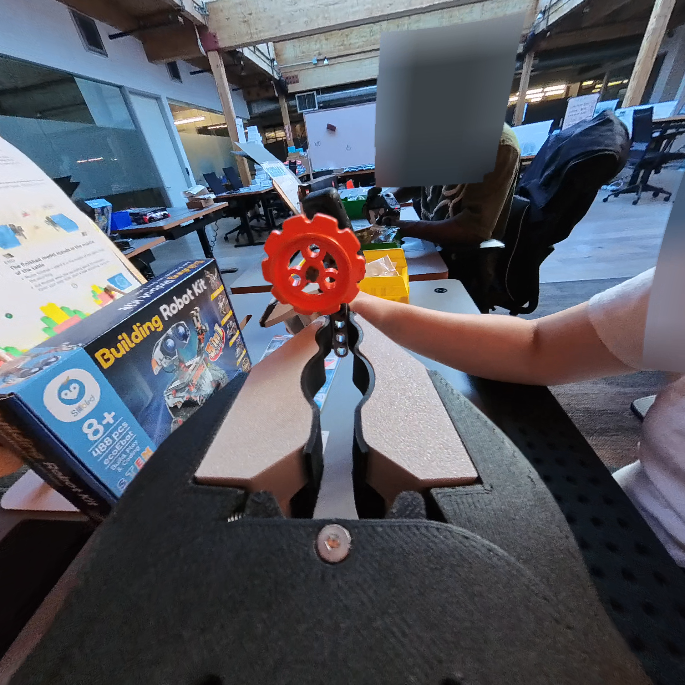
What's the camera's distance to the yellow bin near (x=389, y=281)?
~652 mm

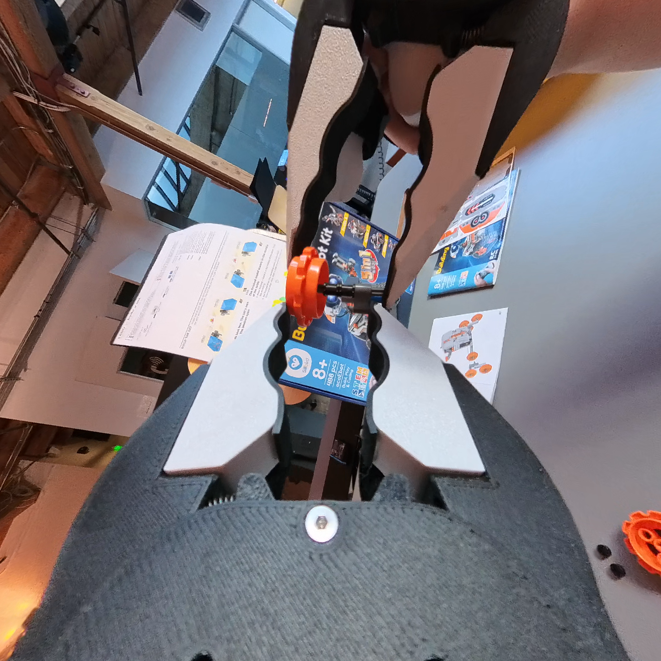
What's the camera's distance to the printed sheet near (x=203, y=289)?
~538 mm

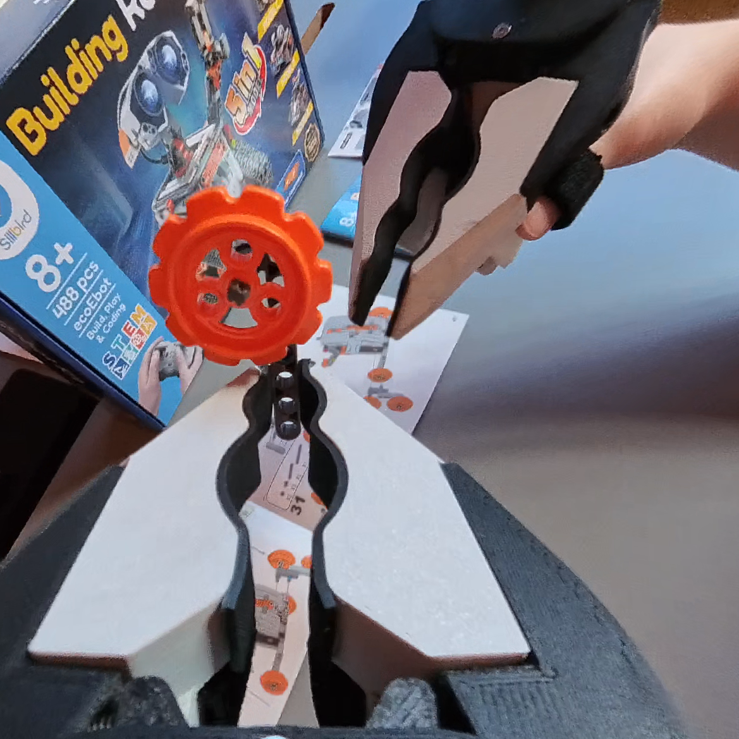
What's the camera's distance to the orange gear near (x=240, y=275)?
~109 mm

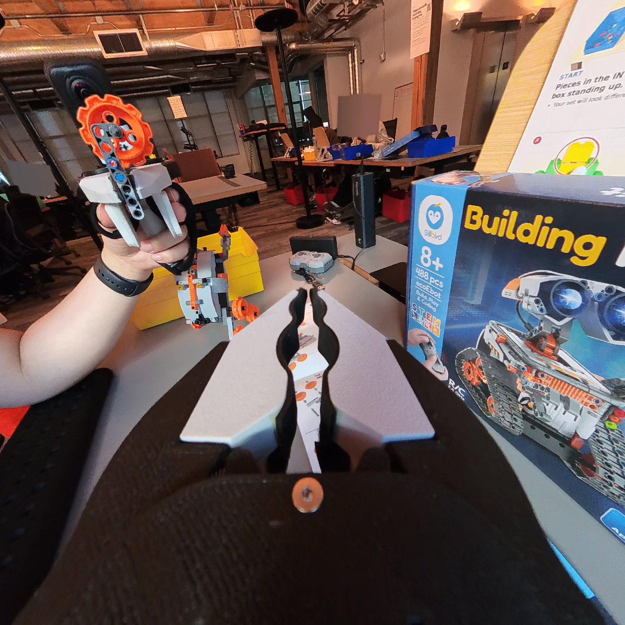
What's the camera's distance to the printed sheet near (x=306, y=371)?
~368 mm

